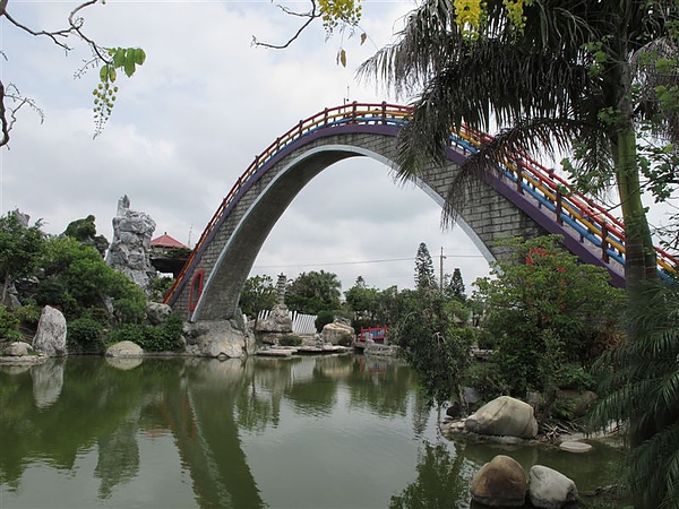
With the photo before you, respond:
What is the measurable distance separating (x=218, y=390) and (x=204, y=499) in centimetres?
728

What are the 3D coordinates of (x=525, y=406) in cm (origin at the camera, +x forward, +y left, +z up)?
(734, -266, -217)

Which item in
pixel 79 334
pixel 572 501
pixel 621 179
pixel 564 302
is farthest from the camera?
pixel 79 334

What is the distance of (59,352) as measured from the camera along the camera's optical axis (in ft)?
55.7

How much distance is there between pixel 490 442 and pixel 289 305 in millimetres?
27787

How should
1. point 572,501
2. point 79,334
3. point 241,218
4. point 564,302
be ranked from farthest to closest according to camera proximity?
1. point 241,218
2. point 79,334
3. point 564,302
4. point 572,501

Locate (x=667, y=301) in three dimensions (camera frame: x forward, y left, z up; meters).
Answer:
(3.34, -2.13, -0.30)

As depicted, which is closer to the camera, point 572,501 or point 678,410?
point 678,410

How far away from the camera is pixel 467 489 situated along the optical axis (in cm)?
550

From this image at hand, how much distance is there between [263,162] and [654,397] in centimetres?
1947

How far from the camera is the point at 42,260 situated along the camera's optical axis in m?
19.1

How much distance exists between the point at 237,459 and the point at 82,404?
14.9ft

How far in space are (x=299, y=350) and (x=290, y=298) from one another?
35.4 feet

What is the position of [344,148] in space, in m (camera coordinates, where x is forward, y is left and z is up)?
(16.53, -0.16, 3.40)

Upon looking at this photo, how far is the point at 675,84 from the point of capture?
3.46 m

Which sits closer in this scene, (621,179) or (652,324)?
(652,324)

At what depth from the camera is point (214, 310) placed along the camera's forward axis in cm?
2353

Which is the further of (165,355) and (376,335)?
(376,335)

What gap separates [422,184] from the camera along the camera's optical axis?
41.8 ft

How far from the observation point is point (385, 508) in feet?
16.2

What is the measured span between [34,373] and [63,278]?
25.7 ft

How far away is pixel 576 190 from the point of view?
147 inches

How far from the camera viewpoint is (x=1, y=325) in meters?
15.4
